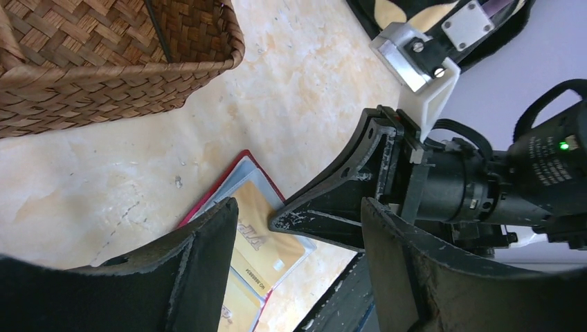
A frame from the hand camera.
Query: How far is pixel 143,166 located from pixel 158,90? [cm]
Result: 6.2cm
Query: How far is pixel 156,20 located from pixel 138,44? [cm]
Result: 2.7cm
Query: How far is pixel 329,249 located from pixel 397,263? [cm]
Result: 25.4cm
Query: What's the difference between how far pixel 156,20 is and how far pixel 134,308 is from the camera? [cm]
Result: 16.4cm
